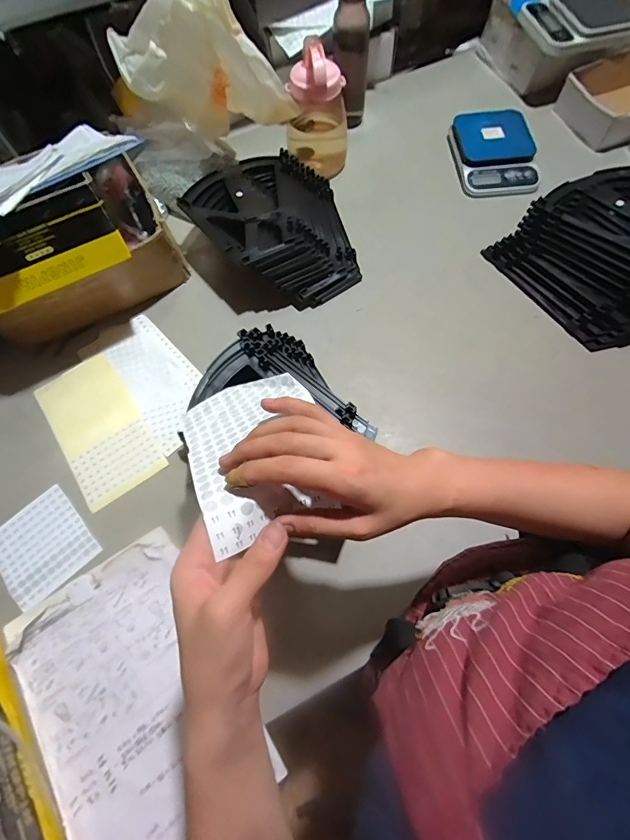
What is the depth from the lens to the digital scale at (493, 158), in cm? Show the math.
Edges: (449, 149), (537, 149)
Physical size parallel to the image plane ≈ 17.1 cm
Size in pixels = 537 − 449 = 88 px
Focal length ≈ 400 px
Depth = focal length × physical size / size in pixels = 400 × 17.1 / 88 = 77.7 cm
